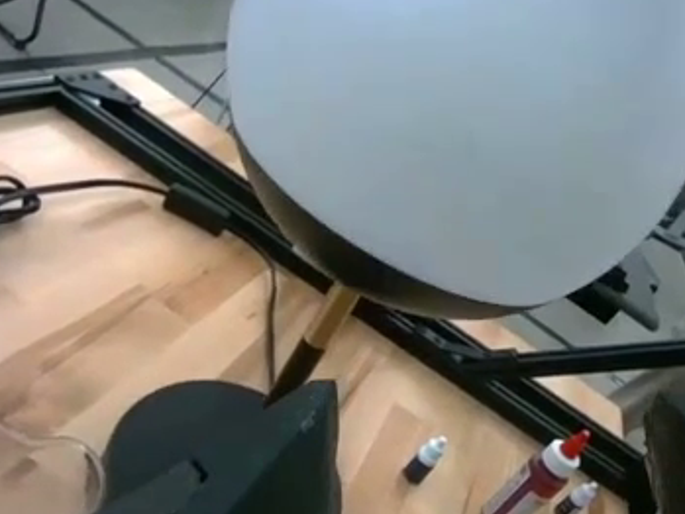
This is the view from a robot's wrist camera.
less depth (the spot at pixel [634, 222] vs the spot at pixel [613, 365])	The spot at pixel [634, 222]
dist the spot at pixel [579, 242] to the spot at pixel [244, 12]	0.153 m
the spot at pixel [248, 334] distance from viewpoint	0.560 m
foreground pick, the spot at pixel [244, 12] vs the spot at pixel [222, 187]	The spot at pixel [244, 12]
